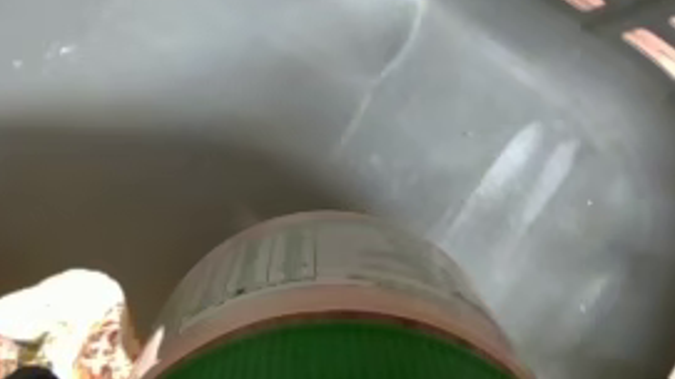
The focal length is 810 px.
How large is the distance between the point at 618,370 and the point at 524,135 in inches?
2.57

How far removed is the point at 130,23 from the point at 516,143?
0.346 feet

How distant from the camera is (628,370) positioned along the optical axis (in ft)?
0.688

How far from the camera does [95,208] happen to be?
210 mm

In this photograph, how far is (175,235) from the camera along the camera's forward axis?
21.2 cm

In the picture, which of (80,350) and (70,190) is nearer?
(80,350)

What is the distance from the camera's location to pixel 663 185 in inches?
8.30

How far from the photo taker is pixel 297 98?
21.0 centimetres

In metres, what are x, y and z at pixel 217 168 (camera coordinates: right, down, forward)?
(-0.031, -0.006, 0.211)

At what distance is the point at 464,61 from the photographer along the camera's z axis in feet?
0.692

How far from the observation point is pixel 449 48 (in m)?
0.210

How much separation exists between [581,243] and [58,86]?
5.63 inches

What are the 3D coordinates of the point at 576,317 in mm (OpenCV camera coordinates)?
(64, 34, 218)

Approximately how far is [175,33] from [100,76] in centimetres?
2.2

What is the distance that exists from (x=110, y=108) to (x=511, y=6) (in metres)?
0.106

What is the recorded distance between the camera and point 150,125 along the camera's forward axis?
0.209 metres

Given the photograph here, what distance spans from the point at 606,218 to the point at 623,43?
49mm

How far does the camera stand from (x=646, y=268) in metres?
0.214

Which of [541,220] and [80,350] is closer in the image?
[80,350]

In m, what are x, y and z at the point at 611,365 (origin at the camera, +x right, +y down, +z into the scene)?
(0.071, 0.046, 0.213)
